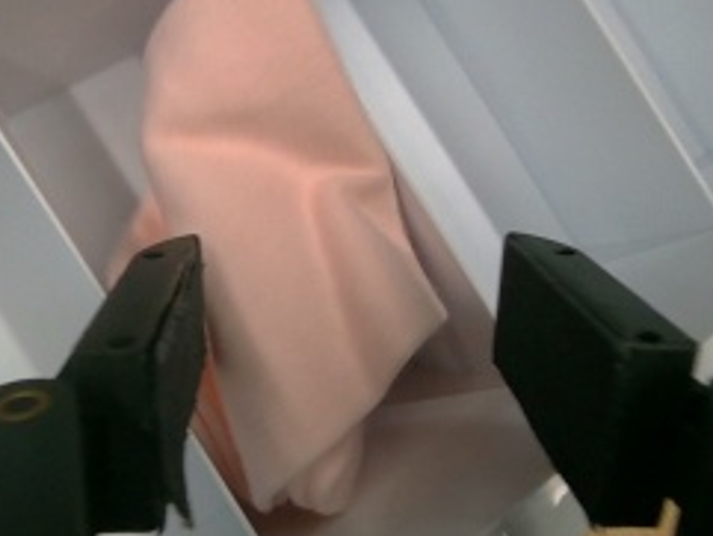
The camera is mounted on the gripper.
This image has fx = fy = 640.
Where in the image do you see the cloth, and how far from the camera (in centimetres)? (x=294, y=282), 11.3 cm
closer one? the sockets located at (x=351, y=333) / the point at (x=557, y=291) not found
